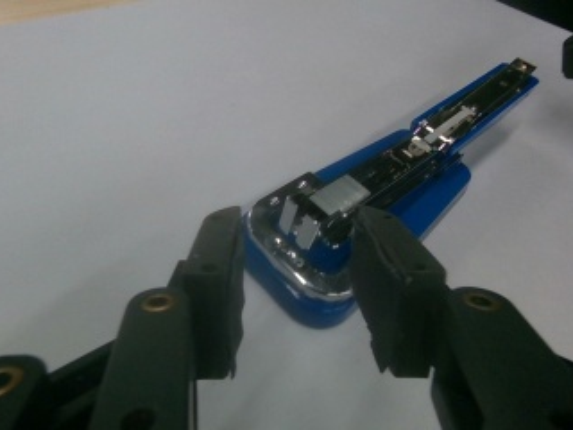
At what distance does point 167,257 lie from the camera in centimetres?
15.4

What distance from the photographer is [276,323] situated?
0.145 m

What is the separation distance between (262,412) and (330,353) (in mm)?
33

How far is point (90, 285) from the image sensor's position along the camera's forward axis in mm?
139

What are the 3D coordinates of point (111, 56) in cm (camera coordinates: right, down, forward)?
(-11.0, -10.0, 23.7)

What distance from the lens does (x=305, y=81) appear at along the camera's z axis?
0.865 ft

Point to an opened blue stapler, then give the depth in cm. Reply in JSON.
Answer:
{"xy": [380, 189], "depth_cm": 16.2}

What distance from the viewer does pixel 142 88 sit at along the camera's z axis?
22.2 centimetres

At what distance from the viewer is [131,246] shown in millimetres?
153

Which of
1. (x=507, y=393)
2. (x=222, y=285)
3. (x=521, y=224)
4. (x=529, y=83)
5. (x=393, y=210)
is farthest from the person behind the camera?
(x=529, y=83)

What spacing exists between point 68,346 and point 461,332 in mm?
119

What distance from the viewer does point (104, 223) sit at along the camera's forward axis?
15.7 cm

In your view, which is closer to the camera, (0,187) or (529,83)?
(0,187)

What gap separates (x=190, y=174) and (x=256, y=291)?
0.226ft

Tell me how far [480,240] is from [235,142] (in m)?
0.134

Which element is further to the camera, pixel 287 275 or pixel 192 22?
pixel 192 22

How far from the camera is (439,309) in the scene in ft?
0.239

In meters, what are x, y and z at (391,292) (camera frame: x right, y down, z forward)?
(0.020, 0.015, 0.077)
